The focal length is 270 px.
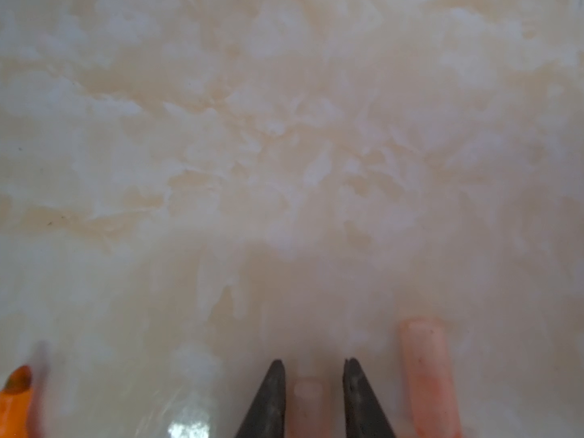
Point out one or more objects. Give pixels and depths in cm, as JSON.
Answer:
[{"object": "pale pen cap", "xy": [308, 406], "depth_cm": 9.7}, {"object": "tabletop", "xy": [306, 146], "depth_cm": 10.7}]

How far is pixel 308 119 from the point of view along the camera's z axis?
0.108 meters

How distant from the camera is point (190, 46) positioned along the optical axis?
0.364ft

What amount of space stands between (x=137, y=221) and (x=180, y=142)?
3.2cm

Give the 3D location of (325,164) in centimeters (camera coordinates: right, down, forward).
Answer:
(1.4, -2.0, 10.7)

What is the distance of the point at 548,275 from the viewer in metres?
0.102

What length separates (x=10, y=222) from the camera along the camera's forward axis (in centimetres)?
10.5

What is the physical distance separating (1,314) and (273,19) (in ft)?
0.466

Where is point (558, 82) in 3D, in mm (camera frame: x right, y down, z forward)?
(117, -56, 110)

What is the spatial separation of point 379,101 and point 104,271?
0.397 feet

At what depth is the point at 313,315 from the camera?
10.1 centimetres

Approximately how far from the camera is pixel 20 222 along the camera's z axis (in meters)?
0.105

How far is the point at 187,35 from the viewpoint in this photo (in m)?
0.112

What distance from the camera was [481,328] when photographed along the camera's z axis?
3.95 inches

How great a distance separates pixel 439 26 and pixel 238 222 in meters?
0.115
